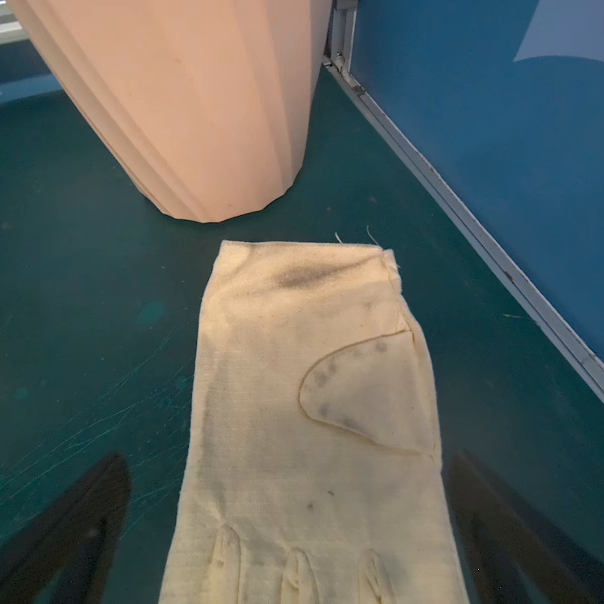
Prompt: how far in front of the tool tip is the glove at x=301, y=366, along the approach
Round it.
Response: 10 centimeters

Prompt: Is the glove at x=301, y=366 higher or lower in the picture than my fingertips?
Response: higher

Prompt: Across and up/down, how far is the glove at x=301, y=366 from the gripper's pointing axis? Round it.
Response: 1 centimeter right / 4 centimeters down

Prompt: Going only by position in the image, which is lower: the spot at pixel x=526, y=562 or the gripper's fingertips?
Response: the spot at pixel x=526, y=562

